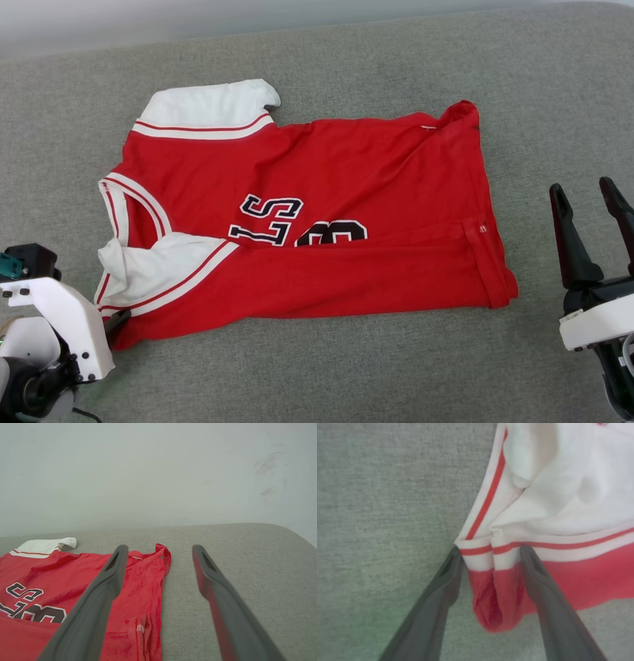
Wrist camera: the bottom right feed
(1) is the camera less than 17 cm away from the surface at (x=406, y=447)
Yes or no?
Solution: yes
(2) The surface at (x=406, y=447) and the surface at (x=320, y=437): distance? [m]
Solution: My estimate is 0.039 m.
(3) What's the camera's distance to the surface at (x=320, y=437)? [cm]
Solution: It's 8.6 cm away.
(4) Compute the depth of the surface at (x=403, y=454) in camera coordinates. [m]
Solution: It's about 0.088 m away.
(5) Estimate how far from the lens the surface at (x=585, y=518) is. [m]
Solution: Around 0.086 m.
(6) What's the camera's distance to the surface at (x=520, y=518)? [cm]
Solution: Roughly 8.6 cm.
